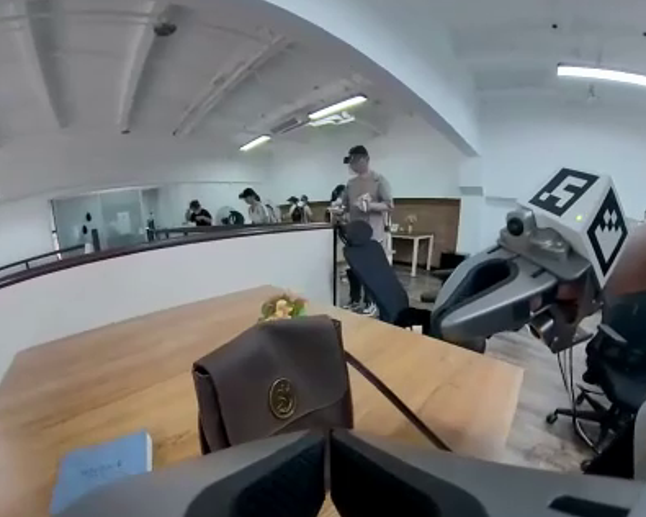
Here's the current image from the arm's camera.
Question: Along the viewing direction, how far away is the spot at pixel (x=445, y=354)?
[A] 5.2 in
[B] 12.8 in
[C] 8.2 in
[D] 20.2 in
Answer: D

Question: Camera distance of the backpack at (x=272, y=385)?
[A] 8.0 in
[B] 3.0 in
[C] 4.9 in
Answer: A

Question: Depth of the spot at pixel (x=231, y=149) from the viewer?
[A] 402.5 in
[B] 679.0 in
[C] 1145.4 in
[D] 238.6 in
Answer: D

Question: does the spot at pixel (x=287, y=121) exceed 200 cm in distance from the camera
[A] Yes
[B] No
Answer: A

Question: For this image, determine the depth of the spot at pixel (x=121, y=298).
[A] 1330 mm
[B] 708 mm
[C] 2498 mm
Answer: B

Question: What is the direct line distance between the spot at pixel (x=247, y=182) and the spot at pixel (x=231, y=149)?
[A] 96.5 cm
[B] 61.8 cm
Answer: A

